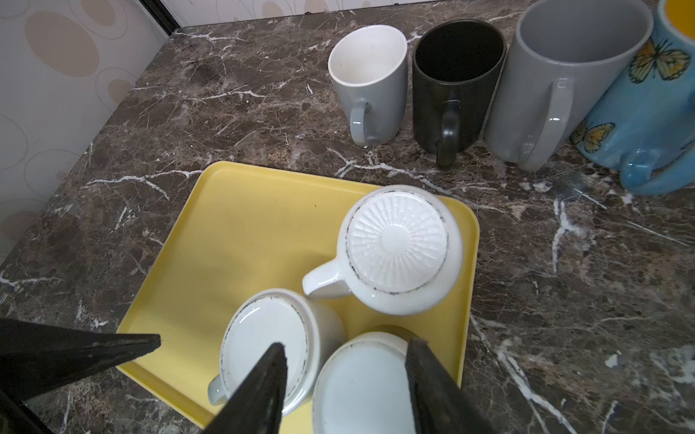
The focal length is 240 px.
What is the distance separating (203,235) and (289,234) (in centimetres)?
13.1

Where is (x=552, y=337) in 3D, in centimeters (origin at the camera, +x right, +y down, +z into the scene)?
(17.2, 9.7, 20.3)

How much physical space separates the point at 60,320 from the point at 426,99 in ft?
1.826

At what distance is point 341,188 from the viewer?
305 millimetres

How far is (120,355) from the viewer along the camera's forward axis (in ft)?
0.548

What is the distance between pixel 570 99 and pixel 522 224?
11.2 centimetres

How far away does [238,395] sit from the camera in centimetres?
6.6

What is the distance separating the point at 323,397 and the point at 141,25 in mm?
882

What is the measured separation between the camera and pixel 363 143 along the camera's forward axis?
0.819ft

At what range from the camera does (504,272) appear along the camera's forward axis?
23.0 centimetres

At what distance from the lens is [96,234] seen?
0.397 m

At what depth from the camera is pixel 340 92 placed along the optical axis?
0.250 metres

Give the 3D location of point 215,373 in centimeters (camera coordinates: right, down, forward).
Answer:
(-14.2, 16.0, 26.0)

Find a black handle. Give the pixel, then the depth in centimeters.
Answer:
[449, 130], 21.7 centimeters

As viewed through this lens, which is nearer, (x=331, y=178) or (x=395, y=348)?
(x=395, y=348)

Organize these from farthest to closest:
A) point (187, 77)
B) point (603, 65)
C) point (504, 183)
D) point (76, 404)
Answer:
point (187, 77), point (76, 404), point (504, 183), point (603, 65)

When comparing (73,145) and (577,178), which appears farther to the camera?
(73,145)

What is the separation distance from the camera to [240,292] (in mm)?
289
